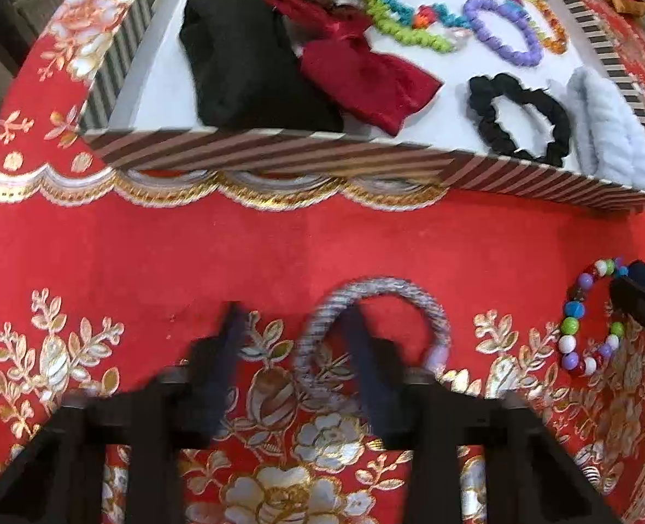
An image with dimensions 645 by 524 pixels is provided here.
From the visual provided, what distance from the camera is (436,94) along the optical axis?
0.504 ft

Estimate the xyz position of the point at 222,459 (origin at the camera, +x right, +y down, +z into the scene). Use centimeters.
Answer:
(-3.9, 8.2, 11.7)

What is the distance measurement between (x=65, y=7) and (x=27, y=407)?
26.3cm

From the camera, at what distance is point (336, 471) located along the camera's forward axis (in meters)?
0.120

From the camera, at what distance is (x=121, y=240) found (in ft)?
0.420

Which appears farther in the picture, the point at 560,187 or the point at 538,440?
the point at 560,187

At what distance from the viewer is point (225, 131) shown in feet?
0.330

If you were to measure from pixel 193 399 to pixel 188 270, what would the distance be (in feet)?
0.221

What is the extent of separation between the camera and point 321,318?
4.91 inches

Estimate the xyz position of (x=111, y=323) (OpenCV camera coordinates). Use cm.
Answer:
(-8.9, 2.8, 12.1)

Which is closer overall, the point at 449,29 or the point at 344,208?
the point at 344,208

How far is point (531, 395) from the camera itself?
13.3cm

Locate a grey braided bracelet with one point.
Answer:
[373,289]

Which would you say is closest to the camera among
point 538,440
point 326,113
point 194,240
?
point 538,440

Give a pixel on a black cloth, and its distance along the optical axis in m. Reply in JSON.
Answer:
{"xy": [242, 61], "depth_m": 0.096}

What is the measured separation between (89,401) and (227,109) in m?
0.095

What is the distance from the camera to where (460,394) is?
7.9 centimetres

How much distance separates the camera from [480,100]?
0.143 m

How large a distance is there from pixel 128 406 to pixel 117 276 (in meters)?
0.075
